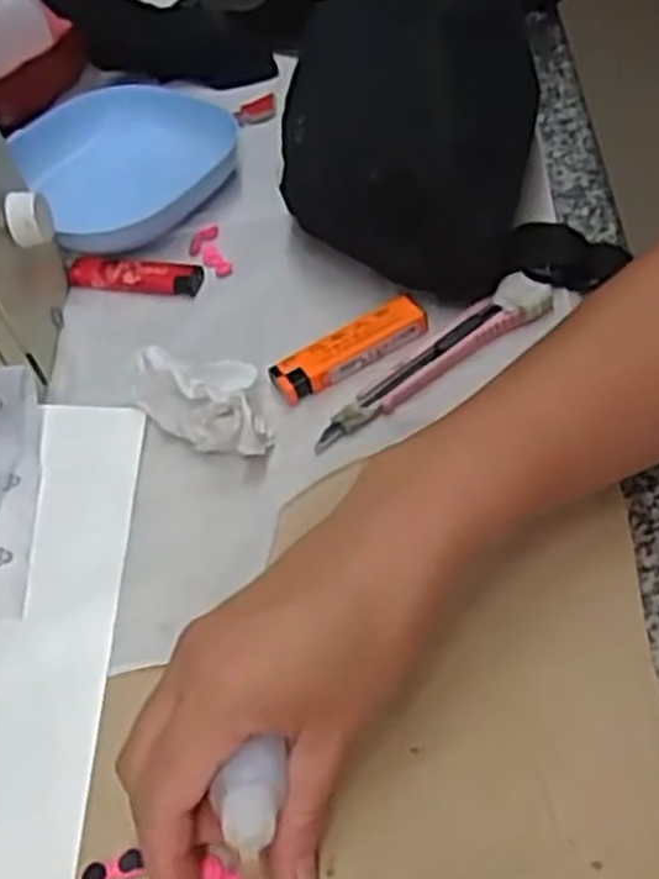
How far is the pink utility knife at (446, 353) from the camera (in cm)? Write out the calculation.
Opposite edges: (319, 438), (553, 290)
Actual size across the view ≈ 13.4 cm
Apparent size = √((553 − 319)² + (438 − 290)²) = 277 px
Focal length ≈ 980 px
Depth = focal length × actual size / apparent size = 980 × 13.4 / 277 = 47.4 cm
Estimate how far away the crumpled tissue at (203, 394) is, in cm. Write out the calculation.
Opposite edges: (133, 388), (274, 414)
Actual size across the view ≈ 6.8 cm
Apparent size = √((274 − 133)² + (414 − 388)²) = 143 px
Depth = focal length × actual size / apparent size = 980 × 6.8 / 143 = 46.6 cm
